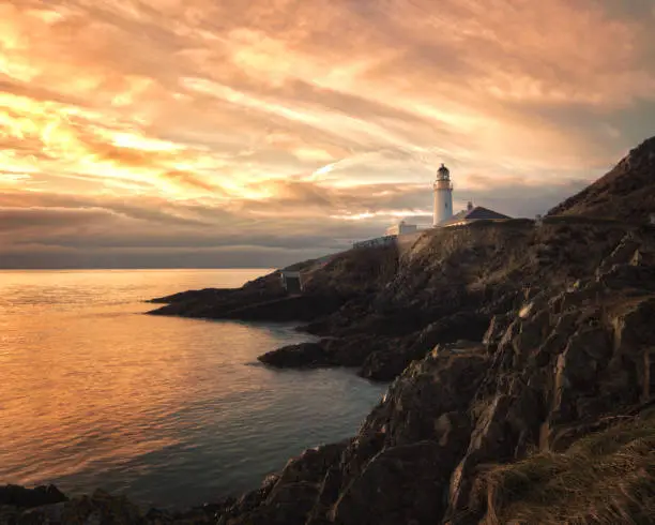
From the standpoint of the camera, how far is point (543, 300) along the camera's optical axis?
12508mm

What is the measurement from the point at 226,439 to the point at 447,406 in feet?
37.7

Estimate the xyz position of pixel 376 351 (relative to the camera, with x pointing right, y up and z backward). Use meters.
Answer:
(3.56, -6.53, -33.75)

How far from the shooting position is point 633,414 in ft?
25.9

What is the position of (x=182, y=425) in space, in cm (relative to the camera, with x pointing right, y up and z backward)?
(-682, -768, -2175)

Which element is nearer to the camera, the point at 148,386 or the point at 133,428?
the point at 133,428

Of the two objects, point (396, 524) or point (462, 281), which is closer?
point (396, 524)

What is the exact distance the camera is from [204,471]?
1652 cm

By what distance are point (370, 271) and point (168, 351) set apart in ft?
125

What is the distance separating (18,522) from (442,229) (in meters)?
60.1

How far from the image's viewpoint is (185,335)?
172 feet

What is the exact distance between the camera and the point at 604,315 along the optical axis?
33.1 feet

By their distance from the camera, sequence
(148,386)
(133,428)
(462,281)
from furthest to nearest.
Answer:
(462,281), (148,386), (133,428)

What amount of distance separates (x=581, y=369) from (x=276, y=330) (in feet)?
165

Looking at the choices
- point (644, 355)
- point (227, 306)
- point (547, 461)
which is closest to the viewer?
point (547, 461)

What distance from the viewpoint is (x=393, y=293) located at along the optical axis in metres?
57.2

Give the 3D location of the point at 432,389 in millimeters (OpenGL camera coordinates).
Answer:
(2762, -3323, -12109)

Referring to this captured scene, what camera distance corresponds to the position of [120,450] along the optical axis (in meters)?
18.9

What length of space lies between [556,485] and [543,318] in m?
5.91

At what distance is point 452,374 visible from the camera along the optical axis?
12.3 metres

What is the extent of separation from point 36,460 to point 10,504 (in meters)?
5.71

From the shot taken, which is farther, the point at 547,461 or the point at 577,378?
the point at 577,378

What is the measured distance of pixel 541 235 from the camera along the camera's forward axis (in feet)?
170
